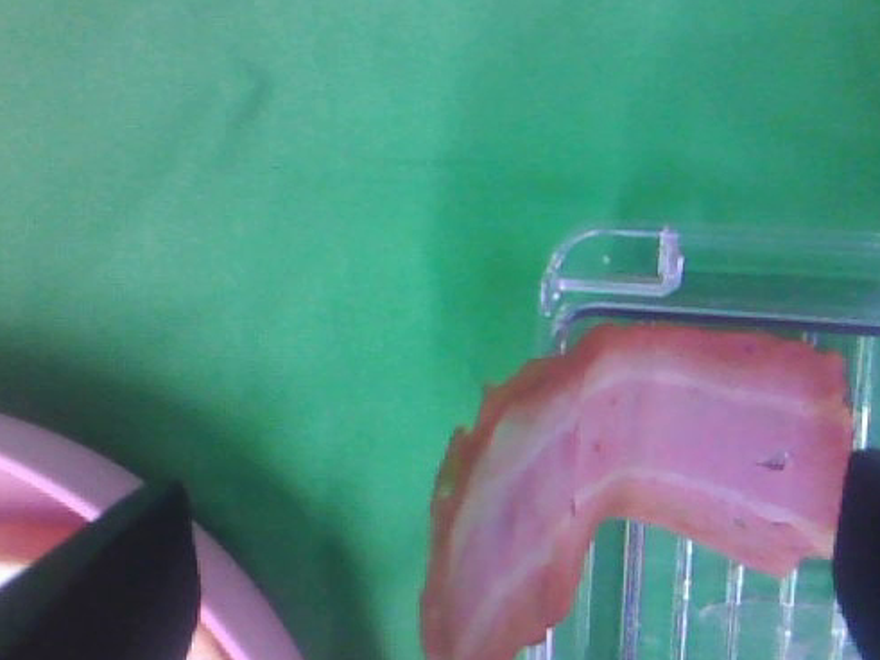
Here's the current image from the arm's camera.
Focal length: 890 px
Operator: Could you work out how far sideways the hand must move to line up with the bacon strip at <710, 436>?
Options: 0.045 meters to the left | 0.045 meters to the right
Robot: 0.045 meters to the right
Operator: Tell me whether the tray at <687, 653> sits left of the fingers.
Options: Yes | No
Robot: No
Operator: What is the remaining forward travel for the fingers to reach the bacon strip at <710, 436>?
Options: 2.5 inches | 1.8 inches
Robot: 2.5 inches
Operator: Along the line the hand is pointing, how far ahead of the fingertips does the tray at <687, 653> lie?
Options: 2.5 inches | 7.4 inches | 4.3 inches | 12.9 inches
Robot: 2.5 inches
